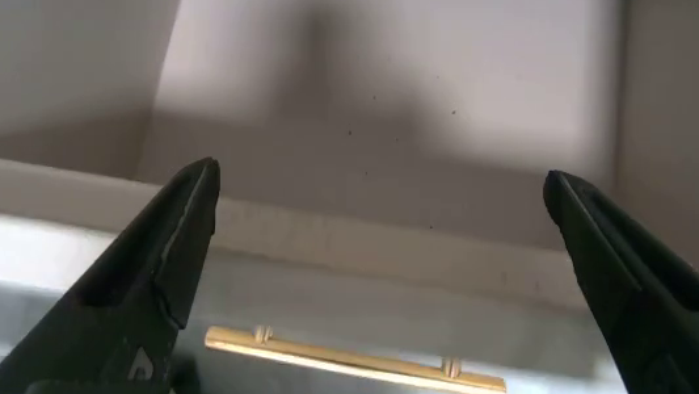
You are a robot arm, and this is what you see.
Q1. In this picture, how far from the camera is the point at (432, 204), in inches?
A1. Roughly 11.8 inches from the viewpoint.

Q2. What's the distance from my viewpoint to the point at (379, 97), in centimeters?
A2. Roughly 31.2 centimeters from the viewpoint.

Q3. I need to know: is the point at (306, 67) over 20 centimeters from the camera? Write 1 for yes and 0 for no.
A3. 1

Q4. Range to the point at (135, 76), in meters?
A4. Estimated at 0.268 meters.

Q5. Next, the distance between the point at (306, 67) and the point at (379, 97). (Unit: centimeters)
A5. ~5.8 centimeters

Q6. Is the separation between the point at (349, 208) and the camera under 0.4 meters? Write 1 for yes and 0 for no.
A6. 1

